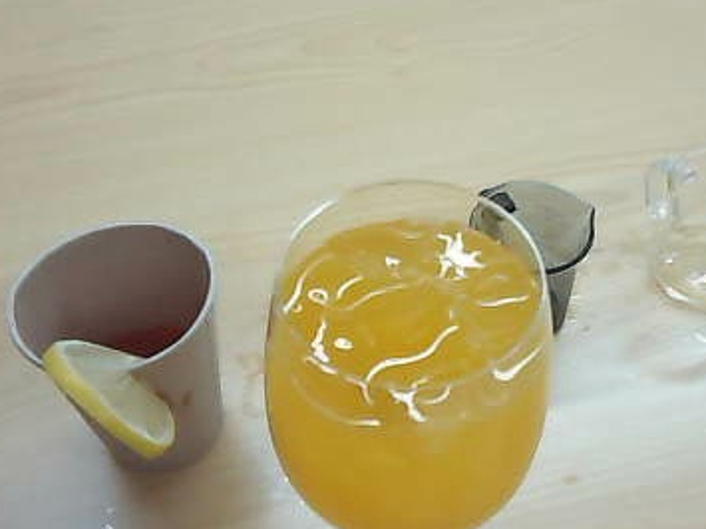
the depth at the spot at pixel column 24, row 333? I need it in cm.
Around 35 centimetres.
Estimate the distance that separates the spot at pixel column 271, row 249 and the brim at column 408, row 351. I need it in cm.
Best guess: 28 centimetres.
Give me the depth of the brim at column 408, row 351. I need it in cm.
21 centimetres or so.
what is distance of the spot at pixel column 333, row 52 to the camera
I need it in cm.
60 centimetres, roughly.
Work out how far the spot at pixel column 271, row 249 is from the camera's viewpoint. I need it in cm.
Somewhere near 49 centimetres.
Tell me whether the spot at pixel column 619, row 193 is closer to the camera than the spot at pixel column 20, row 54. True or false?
true
